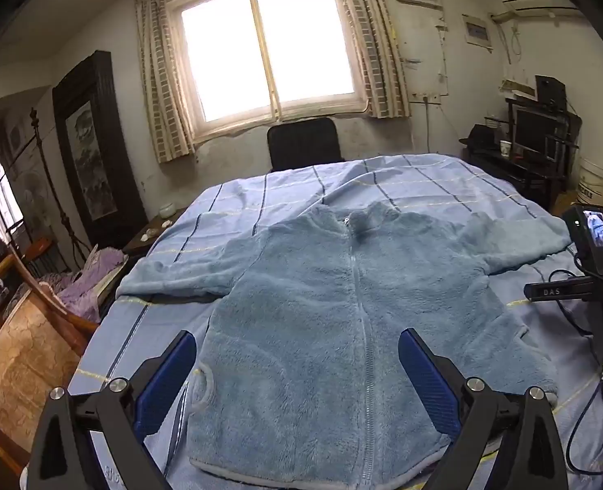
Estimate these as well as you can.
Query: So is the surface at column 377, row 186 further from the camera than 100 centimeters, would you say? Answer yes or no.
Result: No
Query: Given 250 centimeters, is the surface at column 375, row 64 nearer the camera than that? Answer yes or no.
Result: Yes
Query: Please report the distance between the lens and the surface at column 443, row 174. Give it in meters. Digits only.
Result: 0.639
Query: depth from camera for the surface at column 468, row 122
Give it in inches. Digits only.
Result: 52.5
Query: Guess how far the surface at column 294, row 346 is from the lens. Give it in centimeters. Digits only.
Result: 24.3
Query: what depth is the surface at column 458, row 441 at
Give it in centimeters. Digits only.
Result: 4.0
